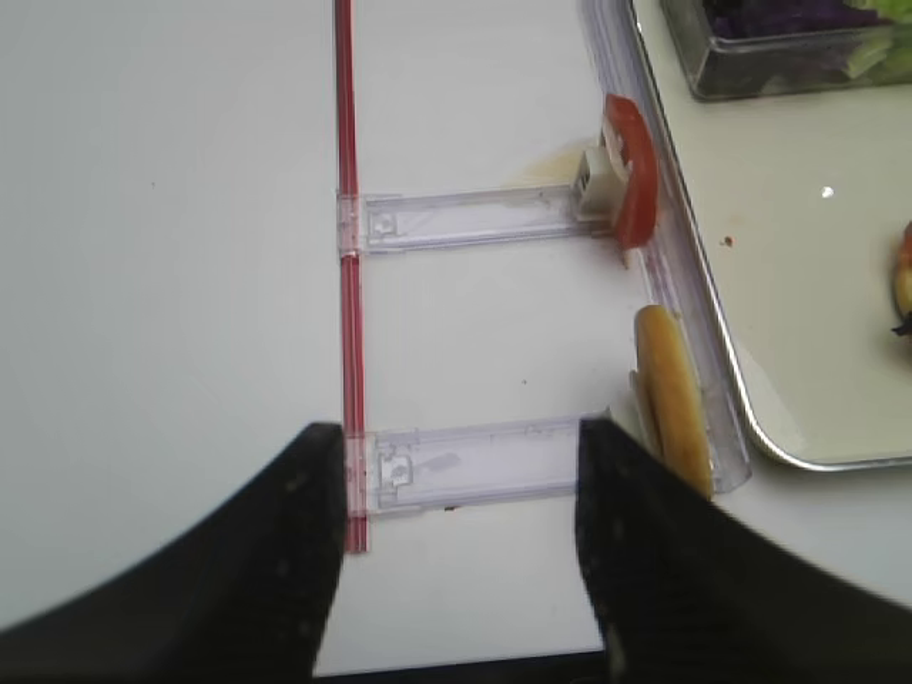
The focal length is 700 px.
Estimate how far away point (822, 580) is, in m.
0.07
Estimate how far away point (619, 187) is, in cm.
35.5
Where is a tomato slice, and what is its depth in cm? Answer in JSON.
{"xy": [634, 228], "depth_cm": 35.1}
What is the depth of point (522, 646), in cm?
30.3
